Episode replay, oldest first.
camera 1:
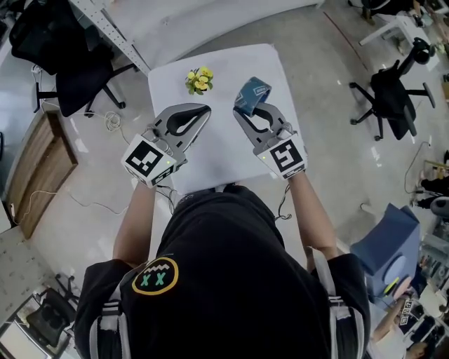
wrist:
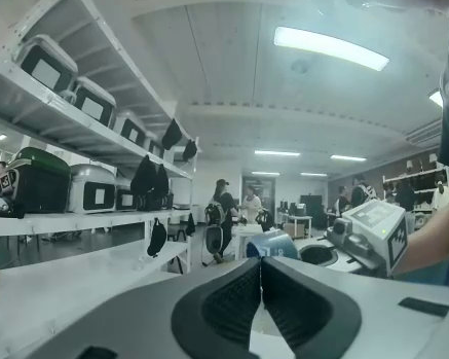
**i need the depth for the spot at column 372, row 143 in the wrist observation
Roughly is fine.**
3.0 m

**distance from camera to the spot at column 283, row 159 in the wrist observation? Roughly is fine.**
4.8 m

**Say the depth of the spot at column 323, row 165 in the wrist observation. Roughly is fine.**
4.5 m

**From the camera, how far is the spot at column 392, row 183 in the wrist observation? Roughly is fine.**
2.7 m

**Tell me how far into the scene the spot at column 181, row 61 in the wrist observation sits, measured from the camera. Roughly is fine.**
1.8 m

